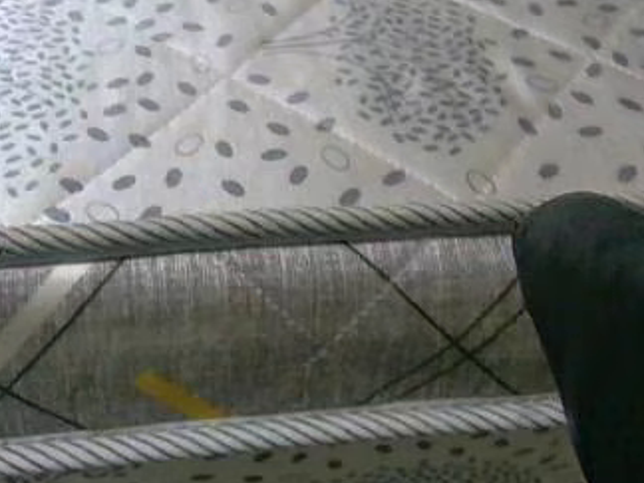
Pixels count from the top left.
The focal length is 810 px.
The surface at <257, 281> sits 250 millimeters from the camera.
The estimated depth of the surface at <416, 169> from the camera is 278 millimeters.
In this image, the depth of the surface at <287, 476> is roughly 299 millimeters.
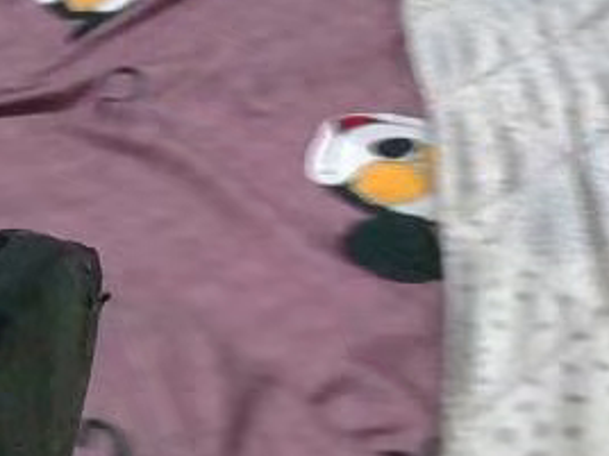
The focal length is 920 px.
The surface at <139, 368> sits 328 millimeters from the camera.
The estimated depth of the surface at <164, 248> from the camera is 434 millimeters.
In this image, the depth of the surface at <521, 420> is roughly 367 millimeters.
